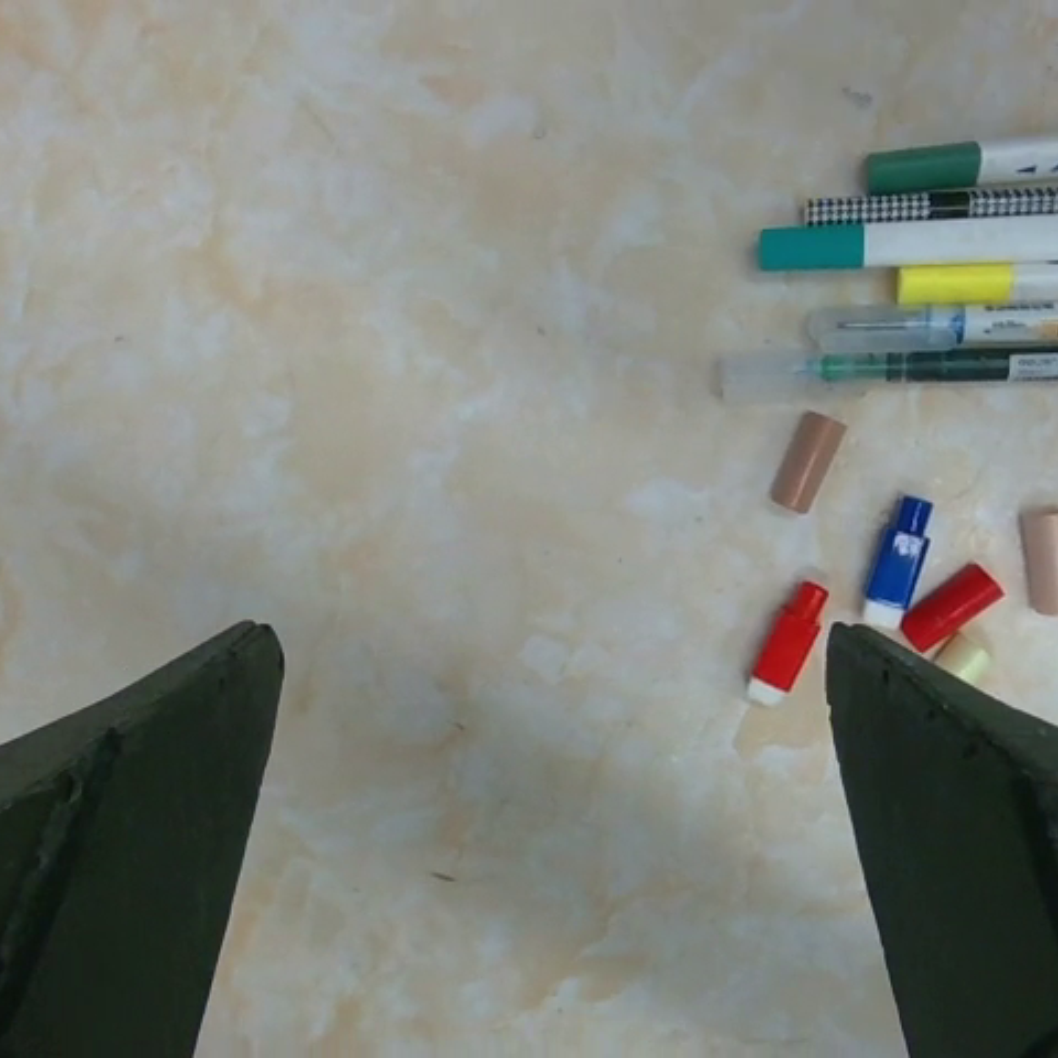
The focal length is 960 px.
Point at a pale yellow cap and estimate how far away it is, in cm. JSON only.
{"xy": [933, 285], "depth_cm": 27.6}
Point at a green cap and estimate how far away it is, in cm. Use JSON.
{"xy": [926, 166], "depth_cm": 27.4}
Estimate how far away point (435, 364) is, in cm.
32.3
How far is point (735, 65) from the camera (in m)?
0.293
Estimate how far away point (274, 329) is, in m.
0.336
